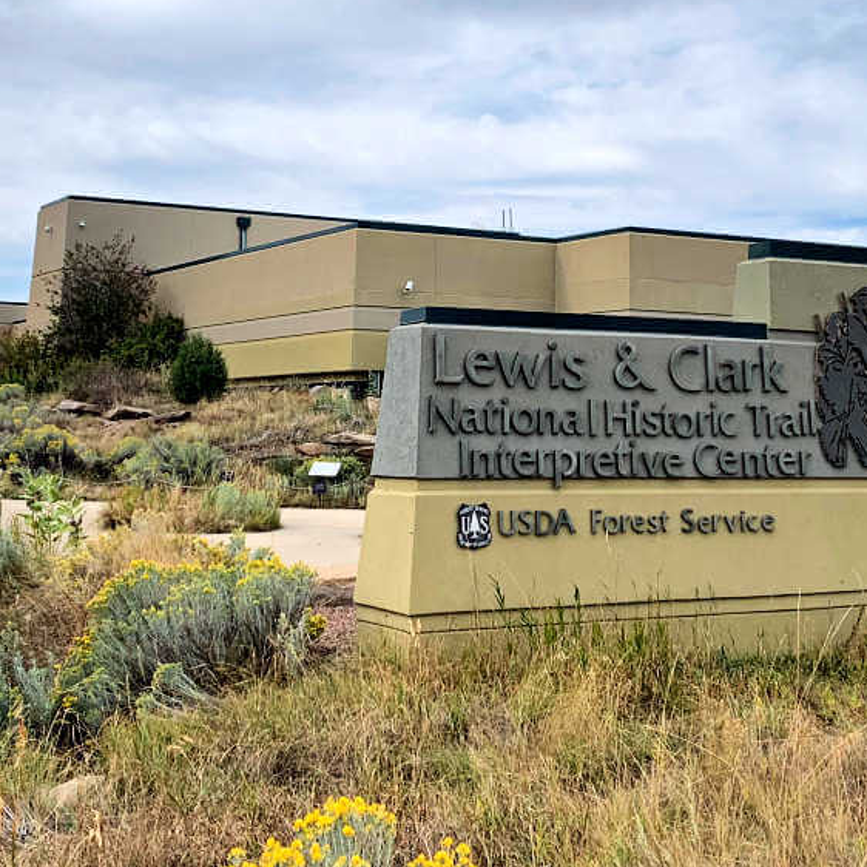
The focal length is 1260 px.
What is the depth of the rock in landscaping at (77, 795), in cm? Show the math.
Edges: (42, 801), (104, 781)
Physical size ≈ 23.3 cm
Apparent size = √((104 − 42)² + (801 − 781)²) = 65 px
Distance = focal length × physical size ÷ apparent size = 1260 × 23.3 ÷ 65 = 451.7 cm
